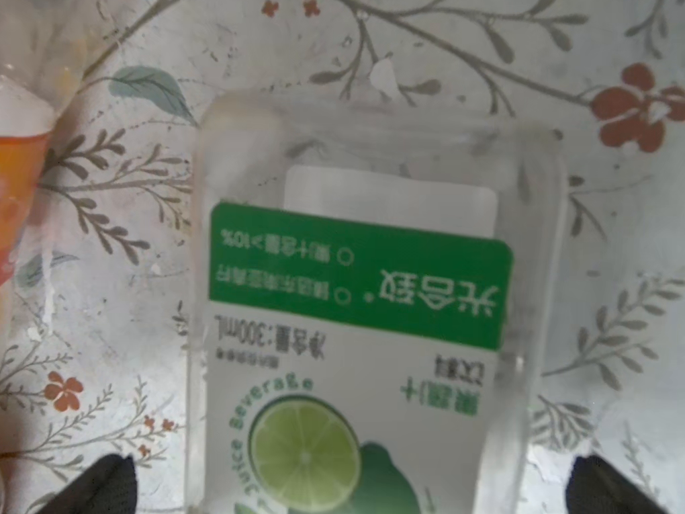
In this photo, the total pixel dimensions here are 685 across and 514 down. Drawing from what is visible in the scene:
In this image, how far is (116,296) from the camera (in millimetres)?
139

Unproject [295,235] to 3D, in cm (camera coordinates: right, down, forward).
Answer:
(-0.8, -0.4, 7.9)

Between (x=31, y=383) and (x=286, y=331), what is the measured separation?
0.389 ft

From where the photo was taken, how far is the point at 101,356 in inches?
5.73

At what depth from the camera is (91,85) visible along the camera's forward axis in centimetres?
12.5

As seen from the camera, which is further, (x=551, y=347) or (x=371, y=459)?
(x=551, y=347)

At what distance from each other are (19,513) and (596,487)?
0.613 feet

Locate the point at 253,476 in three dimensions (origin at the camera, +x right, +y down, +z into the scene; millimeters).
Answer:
(-18, 41, 94)

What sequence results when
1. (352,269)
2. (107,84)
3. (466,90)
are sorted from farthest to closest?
(107,84) → (466,90) → (352,269)

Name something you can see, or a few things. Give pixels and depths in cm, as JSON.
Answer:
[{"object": "green lime label", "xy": [360, 374], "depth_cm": 8.4}]

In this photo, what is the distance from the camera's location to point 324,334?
0.273ft

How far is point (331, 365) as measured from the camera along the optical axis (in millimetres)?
85

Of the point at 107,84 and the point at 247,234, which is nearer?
the point at 247,234

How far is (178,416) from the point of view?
0.473 ft

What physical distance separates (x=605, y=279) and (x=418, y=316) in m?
0.06

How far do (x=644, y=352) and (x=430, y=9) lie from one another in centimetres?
9.2

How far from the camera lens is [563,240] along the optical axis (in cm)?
10.7

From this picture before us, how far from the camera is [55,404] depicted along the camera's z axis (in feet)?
0.51
